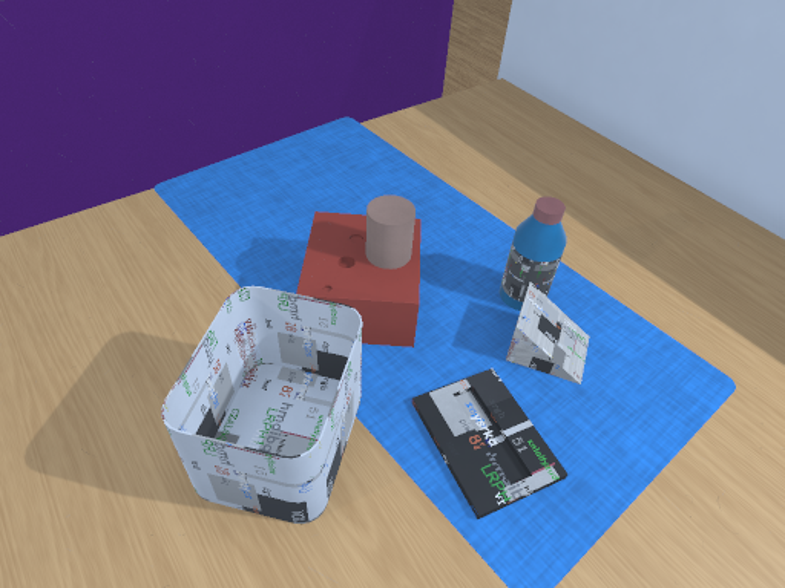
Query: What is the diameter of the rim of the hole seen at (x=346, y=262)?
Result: 0.7 in
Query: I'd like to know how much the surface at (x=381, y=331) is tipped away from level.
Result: 90 degrees
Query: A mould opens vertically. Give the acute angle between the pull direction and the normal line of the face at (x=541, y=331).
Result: 34 degrees
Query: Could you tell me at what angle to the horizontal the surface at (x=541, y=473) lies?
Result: 1 degree
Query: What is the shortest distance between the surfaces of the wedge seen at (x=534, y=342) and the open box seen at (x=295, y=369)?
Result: 6.3 in
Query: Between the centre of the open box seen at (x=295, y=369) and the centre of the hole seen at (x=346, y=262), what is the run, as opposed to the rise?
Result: 6.8 in
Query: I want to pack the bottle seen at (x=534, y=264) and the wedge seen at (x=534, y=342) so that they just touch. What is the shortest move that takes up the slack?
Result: 0.3 in
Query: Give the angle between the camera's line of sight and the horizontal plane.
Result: 46 degrees
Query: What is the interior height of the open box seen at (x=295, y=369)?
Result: 4.4 in
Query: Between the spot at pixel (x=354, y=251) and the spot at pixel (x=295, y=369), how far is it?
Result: 5.4 in
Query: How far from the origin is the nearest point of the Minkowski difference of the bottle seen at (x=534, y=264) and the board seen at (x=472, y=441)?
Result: 3.9 in
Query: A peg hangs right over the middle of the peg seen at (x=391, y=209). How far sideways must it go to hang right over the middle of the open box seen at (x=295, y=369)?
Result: 8.0 in
